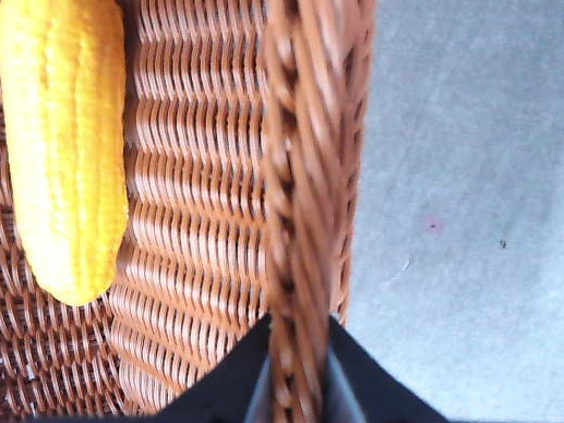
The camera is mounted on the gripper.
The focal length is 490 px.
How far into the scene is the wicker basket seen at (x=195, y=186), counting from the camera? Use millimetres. Approximately 190 mm.
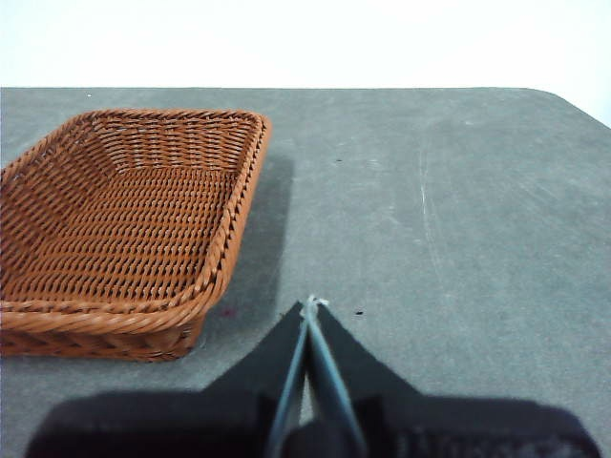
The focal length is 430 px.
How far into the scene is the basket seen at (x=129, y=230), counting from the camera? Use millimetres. Approximately 347 mm.
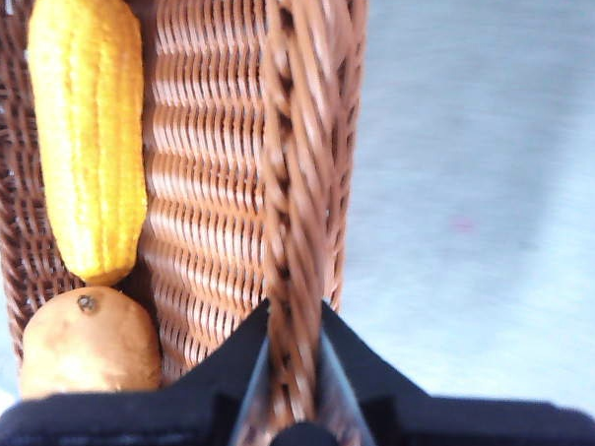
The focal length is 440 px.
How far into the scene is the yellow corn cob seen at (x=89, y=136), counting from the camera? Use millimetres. Approximately 191 mm.
